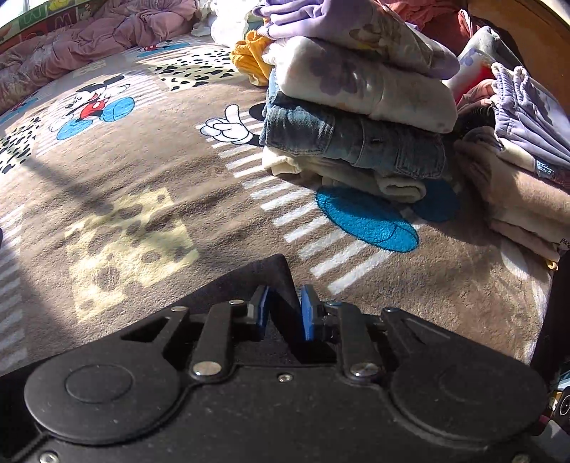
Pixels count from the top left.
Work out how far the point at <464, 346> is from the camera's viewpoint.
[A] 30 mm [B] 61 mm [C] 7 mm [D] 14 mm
B
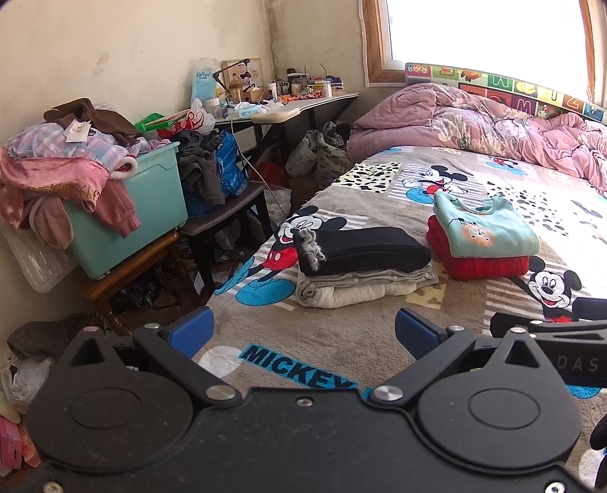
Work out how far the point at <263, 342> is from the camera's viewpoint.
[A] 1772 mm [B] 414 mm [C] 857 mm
B
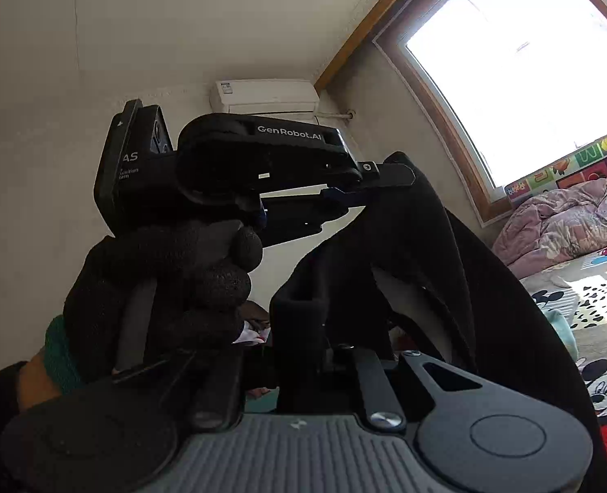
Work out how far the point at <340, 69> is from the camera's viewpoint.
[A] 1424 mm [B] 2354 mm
B
